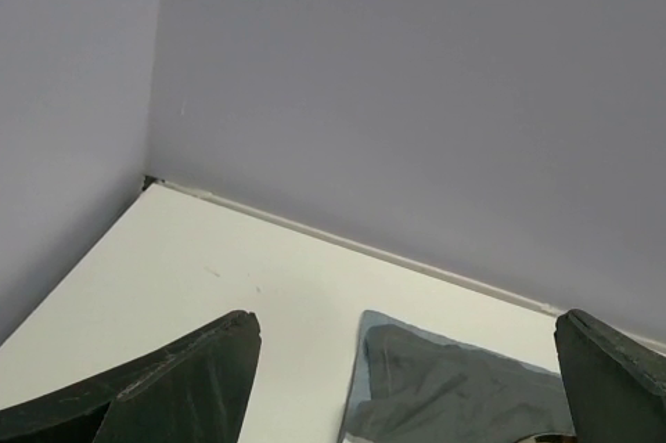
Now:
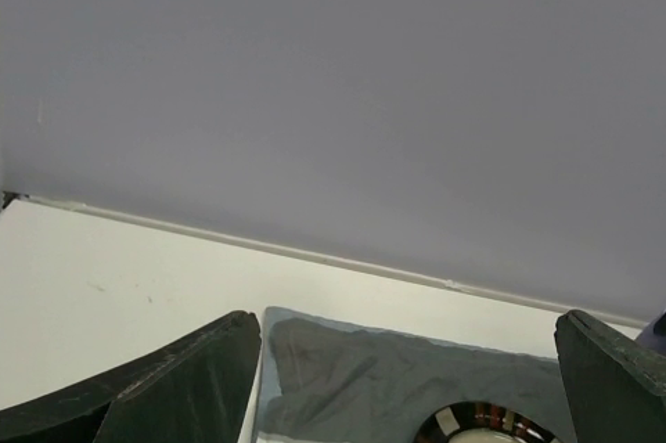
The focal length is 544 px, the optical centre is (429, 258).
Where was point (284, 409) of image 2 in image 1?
[372, 413]
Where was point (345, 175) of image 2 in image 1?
[454, 187]
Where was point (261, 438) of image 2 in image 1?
[347, 439]
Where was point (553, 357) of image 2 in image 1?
hidden
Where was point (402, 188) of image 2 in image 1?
[509, 206]
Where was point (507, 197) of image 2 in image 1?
[618, 225]
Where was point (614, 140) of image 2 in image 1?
out of view
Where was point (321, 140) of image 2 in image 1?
[435, 151]
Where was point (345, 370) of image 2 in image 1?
[434, 383]
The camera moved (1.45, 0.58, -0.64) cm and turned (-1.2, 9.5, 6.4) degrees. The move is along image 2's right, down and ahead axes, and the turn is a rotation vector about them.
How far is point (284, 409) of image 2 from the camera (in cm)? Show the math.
Match in image 1: (372, 413)
Lens distortion: small
Without the rotation = (372, 413) rotated by (1.2, -9.5, -6.4) degrees = (297, 416)
Parallax in x = 297 − 284 = 13 px
Pixels from centre = 297 − 429 = -132 px
Depth = (focal length × move right − pixels from centre × move ahead) ÷ parallax = (544 × 1.45 − (-132) × (-0.64)) ÷ 13 = (788.8 − 84.48) ÷ 13 = 704.32 ÷ 13 = 54.2 cm
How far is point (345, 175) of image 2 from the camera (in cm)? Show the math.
Match in image 1: (454, 187)
Lens distortion: small
Without the rotation = (454, 187) rotated by (1.2, -9.5, -6.4) degrees = (355, 178)
Parallax in x = 355 − 345 = 10 px
Pixels from centre = 355 − 429 = -74 px
Depth = (focal length × move right − pixels from centre × move ahead) ÷ parallax = (544 × 1.45 − (-74) × (-0.64)) ÷ 10 = (788.8 − 47.36) ÷ 10 = 741.44 ÷ 10 = 74.1 cm
